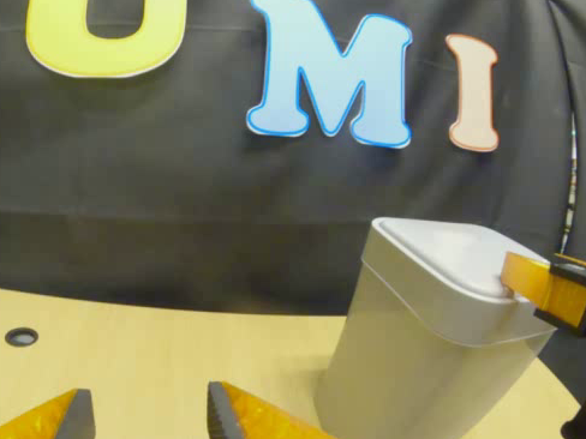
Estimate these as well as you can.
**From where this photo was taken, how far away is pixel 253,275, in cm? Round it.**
approximately 74 cm

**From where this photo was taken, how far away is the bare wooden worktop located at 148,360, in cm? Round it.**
approximately 53 cm

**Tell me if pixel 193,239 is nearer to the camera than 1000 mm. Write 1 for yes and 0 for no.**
1

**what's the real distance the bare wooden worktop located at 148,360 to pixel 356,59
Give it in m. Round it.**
approximately 0.66 m

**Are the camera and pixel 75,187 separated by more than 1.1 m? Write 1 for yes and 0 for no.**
0

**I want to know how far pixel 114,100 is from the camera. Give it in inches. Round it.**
approximately 21 in

